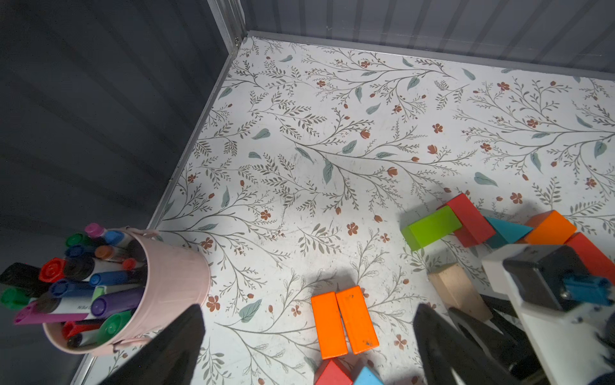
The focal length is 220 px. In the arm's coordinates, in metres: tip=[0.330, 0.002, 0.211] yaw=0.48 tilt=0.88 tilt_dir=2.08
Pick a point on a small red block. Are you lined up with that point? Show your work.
Small red block: pixel (330, 368)
Spot straight below the gripper: (314, 300)
Offset right in the image ≈ 0.015 m
Offset up in the image ≈ -0.061 m
Image right, in the arm's axes = (cos(yaw), sin(yaw)) = (cos(0.48), sin(0.48)) = (0.887, 0.462)
Image up, in the arm's axes = (-sin(yaw), cos(yaw)) = (-0.462, 0.887)
Move = offset right × image right + offset up × image up = 0.015 × (0.887, 0.462) + (-0.061) × (-0.462, 0.887) = (0.041, -0.047) m
New position = tip + move = (0.330, 0.002) + (0.041, -0.047) = (0.371, -0.045) m
Distance to move = √(0.041² + (-0.047)²) = 0.062 m
Lined up (within 0.02 m)? 0.062 ≥ 0.02, so no
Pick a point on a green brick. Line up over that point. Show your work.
Green brick: pixel (440, 222)
Spot straight below the gripper: (314, 300)
Offset right in the image ≈ 0.160 m
Offset up in the image ≈ 0.082 m
Image right, in the arm's axes = (cos(yaw), sin(yaw)) = (cos(0.48), sin(0.48)) = (0.887, 0.462)
Image up, in the arm's axes = (-sin(yaw), cos(yaw)) = (-0.462, 0.887)
Move = offset right × image right + offset up × image up = 0.160 × (0.887, 0.462) + 0.082 × (-0.462, 0.887) = (0.104, 0.147) m
New position = tip + move = (0.330, 0.002) + (0.104, 0.147) = (0.434, 0.149) m
Distance to move = √(0.104² + 0.147²) = 0.180 m
Already lined up (within 0.02 m)? 0.180 ≥ 0.02, so no
